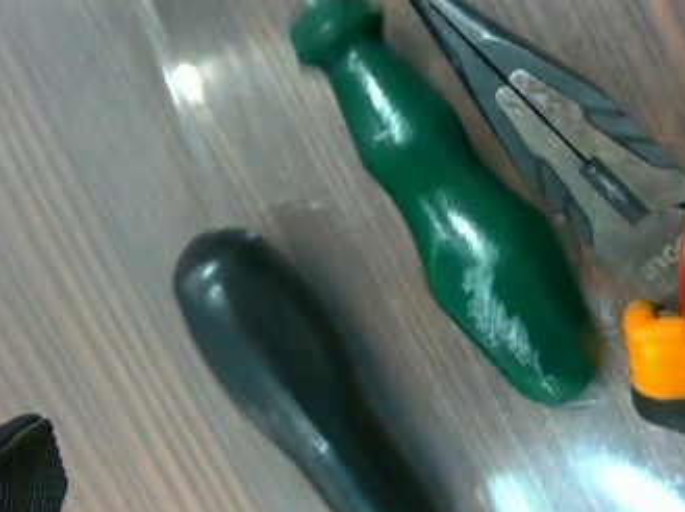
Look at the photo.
If I put my fingers on the right side of the black-handled screwdriver at (259, 321), from the camera's view, are they between the black-handled screwdriver at (259, 321) and the green screwdriver at (504, 284)?
Options: no | yes
Answer: yes
If the wrist camera were rolled a full turn about its viewing axis before the shot, which side of the black-handled screwdriver at (259, 321) would the green screwdriver at (504, 284) appear on, left or right?
Options: right | left
Answer: right
